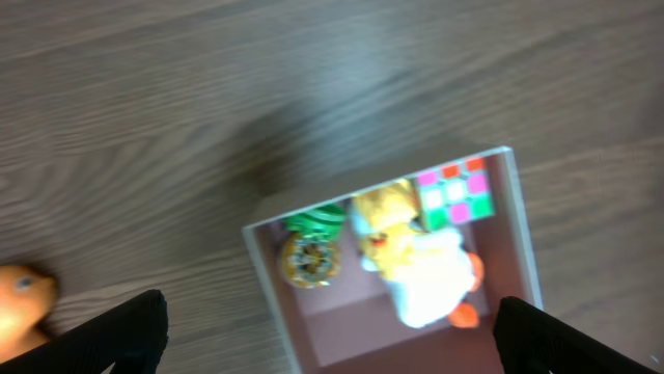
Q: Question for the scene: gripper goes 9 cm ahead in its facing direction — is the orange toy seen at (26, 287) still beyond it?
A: Yes.
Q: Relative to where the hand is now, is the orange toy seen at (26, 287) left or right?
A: Left.
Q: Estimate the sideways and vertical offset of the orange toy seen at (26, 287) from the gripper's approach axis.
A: 25.3 cm left; 12.3 cm down.
